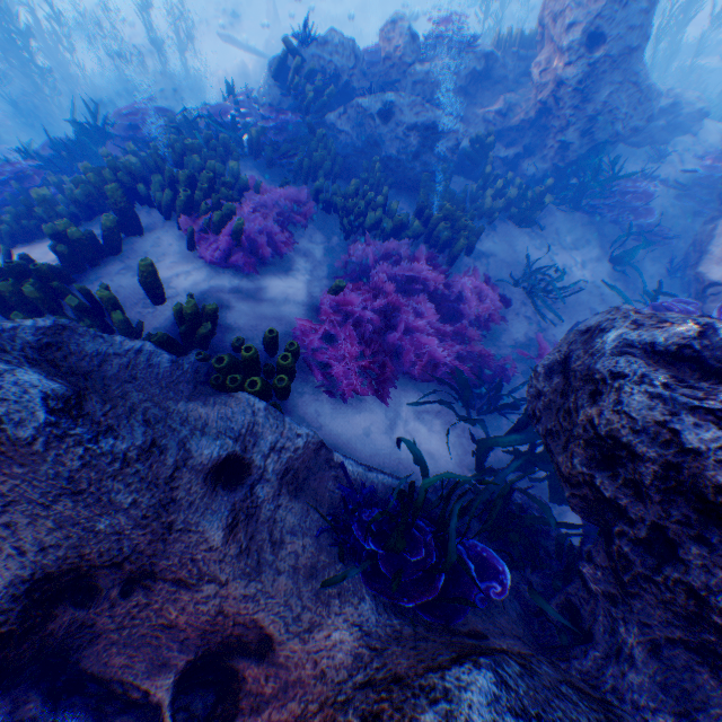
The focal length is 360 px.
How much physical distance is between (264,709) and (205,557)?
102cm

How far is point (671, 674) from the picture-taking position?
2211 millimetres

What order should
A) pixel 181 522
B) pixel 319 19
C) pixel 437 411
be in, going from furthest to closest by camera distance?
pixel 319 19
pixel 437 411
pixel 181 522

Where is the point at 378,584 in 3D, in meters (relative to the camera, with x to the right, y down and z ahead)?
(0.14, 1.78, 2.87)

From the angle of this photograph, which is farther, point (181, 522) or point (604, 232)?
point (604, 232)

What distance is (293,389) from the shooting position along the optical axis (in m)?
4.18

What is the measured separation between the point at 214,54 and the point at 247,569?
38.6 metres

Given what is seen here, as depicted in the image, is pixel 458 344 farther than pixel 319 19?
No

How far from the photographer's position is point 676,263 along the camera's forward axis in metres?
8.04

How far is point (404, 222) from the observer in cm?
670

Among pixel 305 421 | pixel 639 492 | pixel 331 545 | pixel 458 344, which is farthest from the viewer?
pixel 458 344

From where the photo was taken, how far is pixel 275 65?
7.96m

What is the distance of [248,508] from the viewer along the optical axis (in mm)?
2969

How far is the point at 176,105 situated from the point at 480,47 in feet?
48.4

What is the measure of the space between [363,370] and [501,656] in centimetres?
306

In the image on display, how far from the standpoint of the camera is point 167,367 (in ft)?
11.0

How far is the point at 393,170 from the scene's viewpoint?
25.2 feet

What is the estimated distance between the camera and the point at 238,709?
2451mm

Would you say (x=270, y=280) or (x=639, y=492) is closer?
(x=639, y=492)

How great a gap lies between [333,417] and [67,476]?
250 centimetres

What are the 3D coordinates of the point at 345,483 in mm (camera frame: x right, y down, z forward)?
(-149, 1198, 3533)

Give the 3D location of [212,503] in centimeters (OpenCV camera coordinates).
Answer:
(-113, 109, 275)

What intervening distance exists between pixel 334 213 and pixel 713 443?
6550 mm
